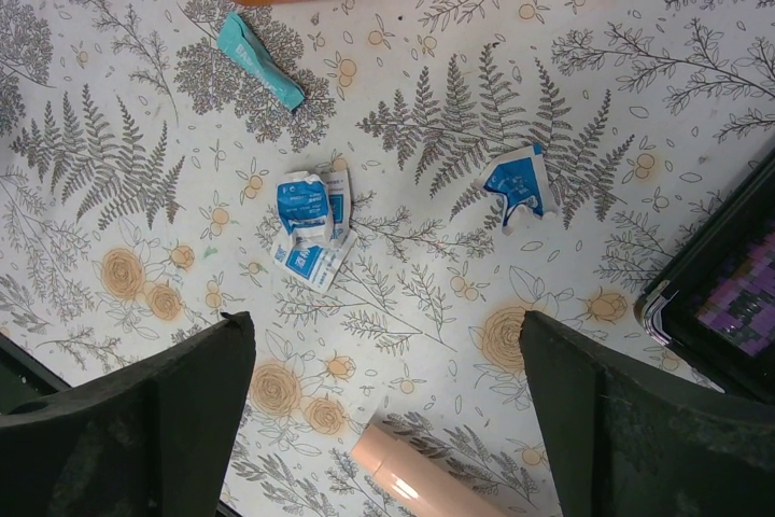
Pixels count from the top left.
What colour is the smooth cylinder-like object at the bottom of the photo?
It is a peachy orange-pink.
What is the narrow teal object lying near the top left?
It looks like a slim teal sachet or wrapped packet.
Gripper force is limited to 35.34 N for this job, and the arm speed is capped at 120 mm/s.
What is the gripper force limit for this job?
35.34 N
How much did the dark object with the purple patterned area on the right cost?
Can't tell from the photo.
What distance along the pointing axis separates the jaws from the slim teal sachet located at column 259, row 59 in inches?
about 7.9 inches
